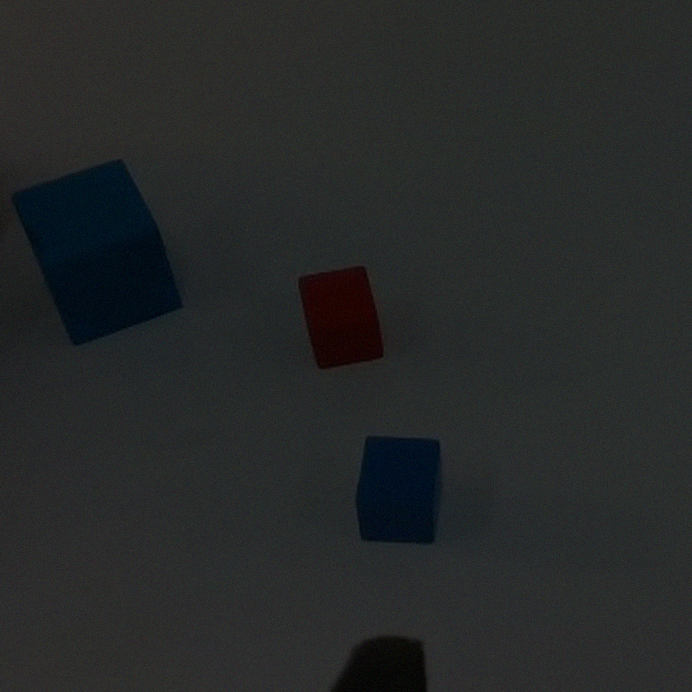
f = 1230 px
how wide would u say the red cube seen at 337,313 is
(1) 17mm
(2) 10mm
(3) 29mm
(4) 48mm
(3) 29mm

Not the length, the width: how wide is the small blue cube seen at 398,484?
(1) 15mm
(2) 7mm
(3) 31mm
(3) 31mm

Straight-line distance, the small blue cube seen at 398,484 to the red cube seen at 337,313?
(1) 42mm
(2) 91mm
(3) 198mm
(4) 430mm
(2) 91mm

